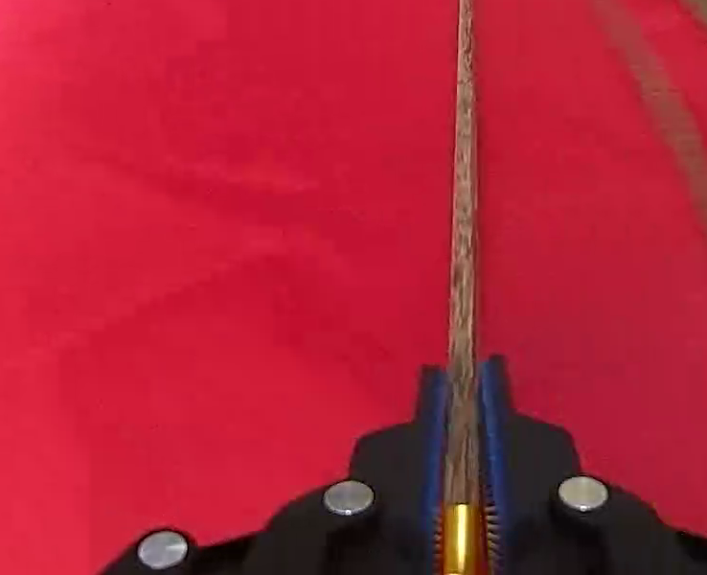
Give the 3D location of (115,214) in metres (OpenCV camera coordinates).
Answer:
(-0.084, -0.024, 0.194)

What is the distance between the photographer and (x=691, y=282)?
138mm

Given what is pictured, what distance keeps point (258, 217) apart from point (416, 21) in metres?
0.12

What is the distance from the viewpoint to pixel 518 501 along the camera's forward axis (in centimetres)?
7.9

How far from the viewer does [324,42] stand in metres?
0.23

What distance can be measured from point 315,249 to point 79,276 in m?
0.08

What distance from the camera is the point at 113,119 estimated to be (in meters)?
0.23

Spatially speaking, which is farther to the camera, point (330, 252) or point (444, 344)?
point (330, 252)

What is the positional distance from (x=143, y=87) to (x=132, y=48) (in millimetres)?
44

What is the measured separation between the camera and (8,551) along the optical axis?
0.427 feet

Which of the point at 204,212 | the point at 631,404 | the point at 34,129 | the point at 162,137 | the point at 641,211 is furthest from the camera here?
the point at 34,129

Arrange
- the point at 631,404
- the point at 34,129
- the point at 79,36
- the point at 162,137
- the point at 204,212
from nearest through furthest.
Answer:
the point at 631,404, the point at 204,212, the point at 162,137, the point at 34,129, the point at 79,36

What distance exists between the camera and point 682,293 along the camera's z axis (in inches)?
5.40

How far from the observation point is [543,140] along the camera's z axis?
177 mm

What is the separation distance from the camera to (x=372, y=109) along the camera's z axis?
0.657 ft

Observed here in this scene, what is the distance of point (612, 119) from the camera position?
0.585 feet

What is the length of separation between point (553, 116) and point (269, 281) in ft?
0.35

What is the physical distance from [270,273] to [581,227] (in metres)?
0.09

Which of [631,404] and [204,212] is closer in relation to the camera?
[631,404]

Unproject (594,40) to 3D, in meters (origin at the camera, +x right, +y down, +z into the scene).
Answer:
(0.094, -0.098, 0.206)

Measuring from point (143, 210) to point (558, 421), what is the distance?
14.6 cm

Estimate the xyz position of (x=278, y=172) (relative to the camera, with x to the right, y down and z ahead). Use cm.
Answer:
(-2.5, -3.7, 19.0)

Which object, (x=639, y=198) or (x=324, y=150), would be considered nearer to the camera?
(x=639, y=198)
